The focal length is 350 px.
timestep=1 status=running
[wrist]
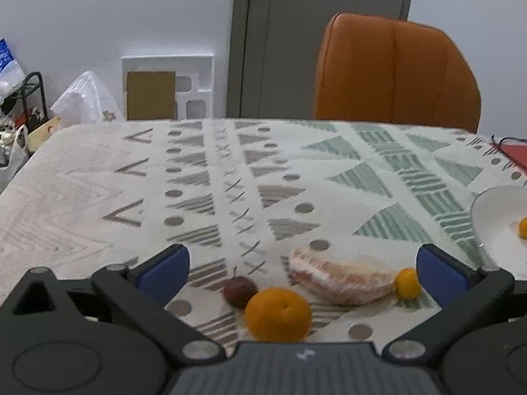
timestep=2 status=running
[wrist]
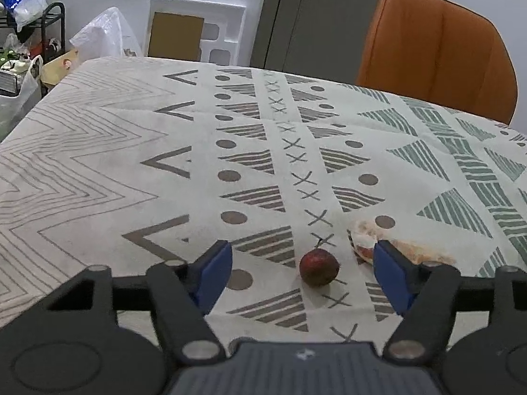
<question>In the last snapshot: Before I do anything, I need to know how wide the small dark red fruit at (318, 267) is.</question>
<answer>1.0 in.</answer>
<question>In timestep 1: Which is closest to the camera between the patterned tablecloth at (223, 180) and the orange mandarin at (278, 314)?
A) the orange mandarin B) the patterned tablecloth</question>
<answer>A</answer>
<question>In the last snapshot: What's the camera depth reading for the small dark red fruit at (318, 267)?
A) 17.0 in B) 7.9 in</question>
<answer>B</answer>
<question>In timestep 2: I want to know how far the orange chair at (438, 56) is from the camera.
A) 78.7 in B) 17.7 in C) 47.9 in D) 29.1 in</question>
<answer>D</answer>
